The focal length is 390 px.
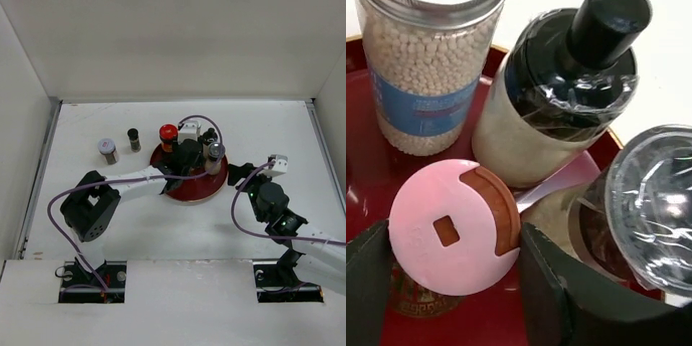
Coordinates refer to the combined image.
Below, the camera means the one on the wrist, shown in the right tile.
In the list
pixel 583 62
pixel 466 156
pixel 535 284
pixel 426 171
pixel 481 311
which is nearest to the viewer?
pixel 535 284

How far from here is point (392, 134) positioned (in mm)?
233

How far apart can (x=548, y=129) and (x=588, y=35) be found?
0.04 meters

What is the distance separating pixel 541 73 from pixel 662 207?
2.85 inches

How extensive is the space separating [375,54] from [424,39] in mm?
33

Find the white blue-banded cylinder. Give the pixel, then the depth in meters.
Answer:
(428, 61), 0.152 meters

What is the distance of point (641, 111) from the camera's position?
1.051 feet

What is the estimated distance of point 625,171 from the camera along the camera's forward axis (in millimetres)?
143

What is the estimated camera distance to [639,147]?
5.82 inches

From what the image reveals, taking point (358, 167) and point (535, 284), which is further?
point (358, 167)

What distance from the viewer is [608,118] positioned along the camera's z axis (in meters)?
0.18

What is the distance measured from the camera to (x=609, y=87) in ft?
0.58

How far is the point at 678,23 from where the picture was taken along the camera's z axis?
1.166 ft

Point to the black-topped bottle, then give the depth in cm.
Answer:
(573, 71), 16.8 cm

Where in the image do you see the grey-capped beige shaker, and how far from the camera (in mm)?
(676, 207), 142 mm

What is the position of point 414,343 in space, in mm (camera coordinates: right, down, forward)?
(-63, 103, 227)

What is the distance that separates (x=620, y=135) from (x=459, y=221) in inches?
8.16

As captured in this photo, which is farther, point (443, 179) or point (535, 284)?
point (443, 179)

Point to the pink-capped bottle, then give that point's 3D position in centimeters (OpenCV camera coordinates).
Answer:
(454, 227), at (-2.2, 1.9, 13.1)

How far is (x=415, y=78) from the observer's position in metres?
0.16

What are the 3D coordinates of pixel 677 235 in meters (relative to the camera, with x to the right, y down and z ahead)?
(0.053, 0.021, 0.140)
